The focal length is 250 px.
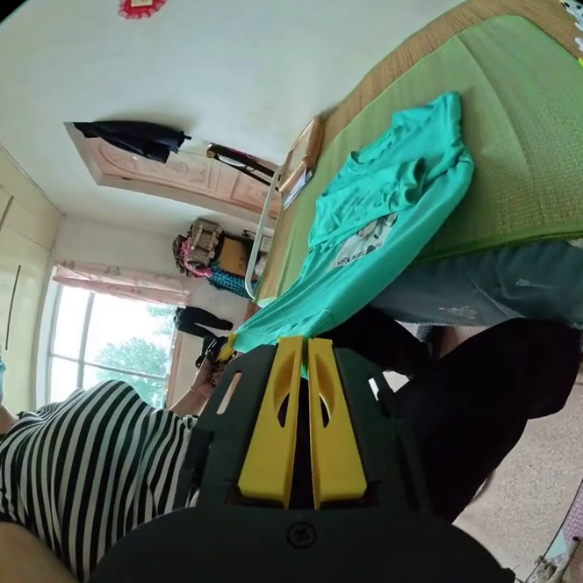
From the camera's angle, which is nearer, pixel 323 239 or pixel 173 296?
pixel 323 239

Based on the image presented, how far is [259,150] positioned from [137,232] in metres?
2.648

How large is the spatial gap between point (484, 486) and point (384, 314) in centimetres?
76.9

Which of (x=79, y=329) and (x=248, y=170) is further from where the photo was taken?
(x=79, y=329)

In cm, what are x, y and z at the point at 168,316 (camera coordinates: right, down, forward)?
(-194.0, 32.2, 361.2)

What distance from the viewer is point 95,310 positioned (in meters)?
3.271

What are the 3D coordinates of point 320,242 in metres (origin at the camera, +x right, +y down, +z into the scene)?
(0.100, -0.169, 0.849)

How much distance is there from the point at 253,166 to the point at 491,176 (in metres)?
1.849

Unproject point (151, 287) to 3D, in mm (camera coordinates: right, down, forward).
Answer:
(-2080, -139, 3388)

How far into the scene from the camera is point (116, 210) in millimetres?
2900

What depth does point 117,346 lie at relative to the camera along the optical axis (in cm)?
333.8

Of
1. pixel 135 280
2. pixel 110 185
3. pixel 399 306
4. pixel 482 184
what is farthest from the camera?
pixel 135 280

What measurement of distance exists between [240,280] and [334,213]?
2647 millimetres

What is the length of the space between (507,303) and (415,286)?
0.716ft

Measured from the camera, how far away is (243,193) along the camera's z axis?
2543mm

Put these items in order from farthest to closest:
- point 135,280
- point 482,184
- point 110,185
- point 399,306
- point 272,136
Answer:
1. point 135,280
2. point 110,185
3. point 272,136
4. point 399,306
5. point 482,184

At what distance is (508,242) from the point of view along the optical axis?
298 millimetres

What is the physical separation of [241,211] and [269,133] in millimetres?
1385

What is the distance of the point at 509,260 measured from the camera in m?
0.323

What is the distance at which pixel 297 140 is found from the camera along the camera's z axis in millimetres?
1565

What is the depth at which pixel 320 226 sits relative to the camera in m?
0.895

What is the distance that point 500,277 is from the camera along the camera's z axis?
0.365 metres
